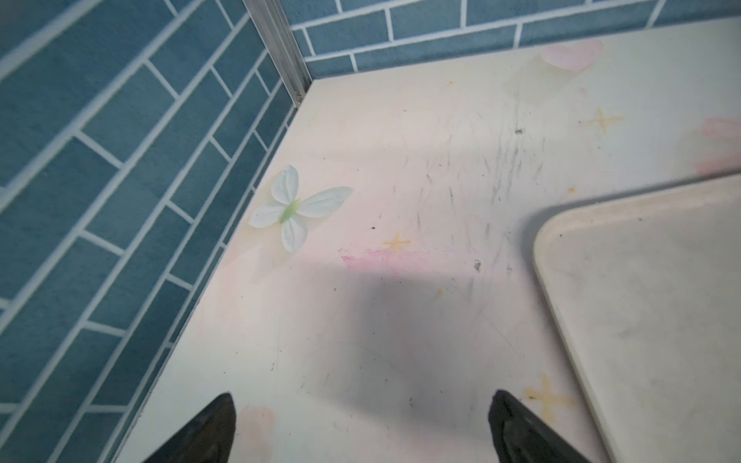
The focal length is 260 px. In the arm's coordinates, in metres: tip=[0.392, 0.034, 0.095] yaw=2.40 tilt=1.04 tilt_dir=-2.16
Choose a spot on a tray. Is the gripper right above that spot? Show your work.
Tray: pixel (642, 301)
Going straight down, the gripper lands at: (396, 404)
Offset right in the picture ≈ 0.153 m
Offset up in the picture ≈ 0.048 m
Picture right, in the arm's axes = (cos(yaw), sin(yaw)) = (cos(2.40), sin(2.40)) = (-0.737, 0.675)
Picture up, in the arm's axes = (-sin(yaw), cos(yaw)) = (-0.675, -0.737)
Move = offset right × picture right + offset up × picture up = 0.153 × (-0.737, 0.675) + 0.048 × (-0.675, -0.737) = (-0.145, 0.068) m
Target = tip + move = (0.392, 0.034) + (-0.145, 0.068) = (0.247, 0.102) m
Length of the move = √((-0.145)² + 0.068²) = 0.160 m
Lined up (within 0.02 m)? 0.160 ≥ 0.02, so no
